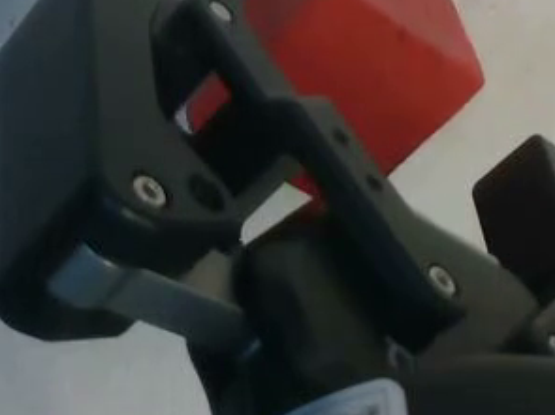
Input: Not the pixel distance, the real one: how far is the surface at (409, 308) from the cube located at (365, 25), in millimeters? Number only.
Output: 105
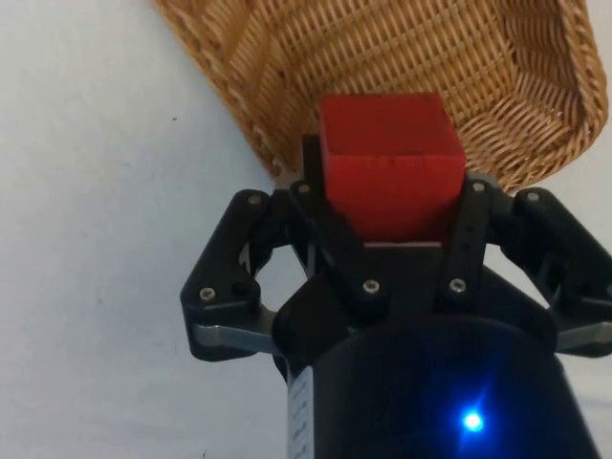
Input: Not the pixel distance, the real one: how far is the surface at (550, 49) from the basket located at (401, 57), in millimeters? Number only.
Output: 85
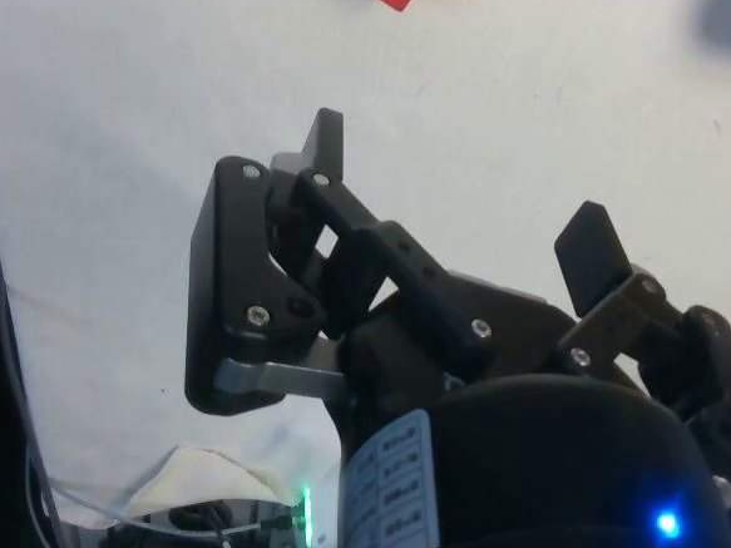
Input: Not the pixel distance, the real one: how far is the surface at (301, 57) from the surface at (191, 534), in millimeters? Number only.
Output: 571
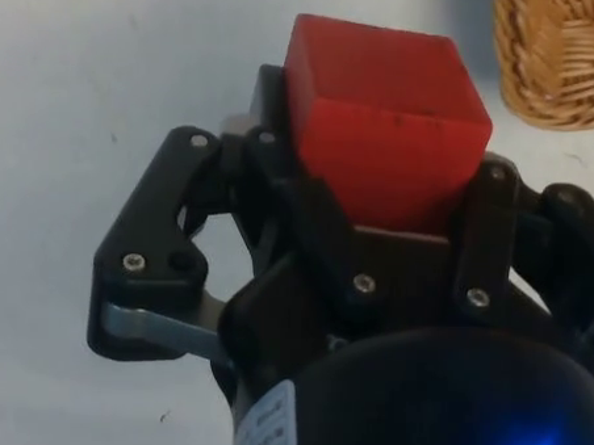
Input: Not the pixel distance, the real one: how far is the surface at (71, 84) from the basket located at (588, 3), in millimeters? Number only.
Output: 257
